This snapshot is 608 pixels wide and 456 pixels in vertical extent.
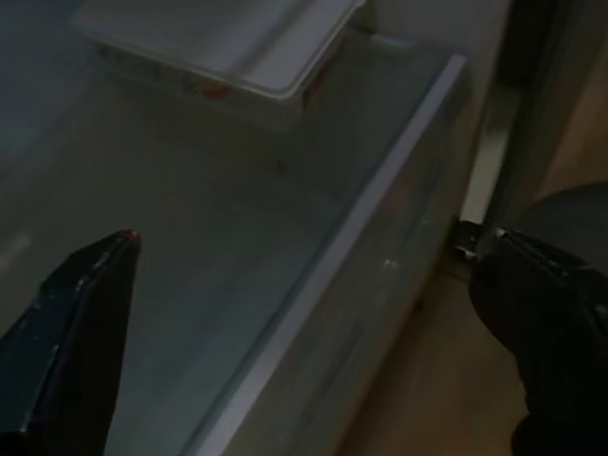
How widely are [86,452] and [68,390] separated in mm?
11

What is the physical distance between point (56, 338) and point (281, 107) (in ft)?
1.16

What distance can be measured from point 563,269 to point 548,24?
0.40 m

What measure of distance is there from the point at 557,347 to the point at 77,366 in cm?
6.5

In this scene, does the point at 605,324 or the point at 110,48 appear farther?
the point at 110,48

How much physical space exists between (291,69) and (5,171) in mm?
258

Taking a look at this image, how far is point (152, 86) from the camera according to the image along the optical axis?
1.542 ft

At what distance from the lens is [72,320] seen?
0.08 meters

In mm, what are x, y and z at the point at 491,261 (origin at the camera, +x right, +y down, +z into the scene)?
(33, 6, 106)

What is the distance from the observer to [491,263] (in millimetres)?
106

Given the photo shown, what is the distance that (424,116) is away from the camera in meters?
0.45

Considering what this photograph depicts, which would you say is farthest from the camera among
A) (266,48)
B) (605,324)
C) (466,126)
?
(466,126)

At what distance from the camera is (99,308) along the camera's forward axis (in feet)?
0.28

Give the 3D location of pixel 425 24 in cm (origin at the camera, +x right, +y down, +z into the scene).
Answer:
(9.6, -16.1, 46.7)

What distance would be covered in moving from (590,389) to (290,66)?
14.27 inches

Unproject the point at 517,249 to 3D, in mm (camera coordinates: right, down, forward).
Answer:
(34, 3, 97)

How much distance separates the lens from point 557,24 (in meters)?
0.42

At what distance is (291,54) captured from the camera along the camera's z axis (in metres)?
0.42

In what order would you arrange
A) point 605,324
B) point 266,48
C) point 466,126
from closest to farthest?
point 605,324 < point 266,48 < point 466,126

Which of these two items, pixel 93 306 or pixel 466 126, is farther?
pixel 466 126

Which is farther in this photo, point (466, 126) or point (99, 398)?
point (466, 126)

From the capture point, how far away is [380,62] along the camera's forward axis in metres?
0.49

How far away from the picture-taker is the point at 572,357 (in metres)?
0.08
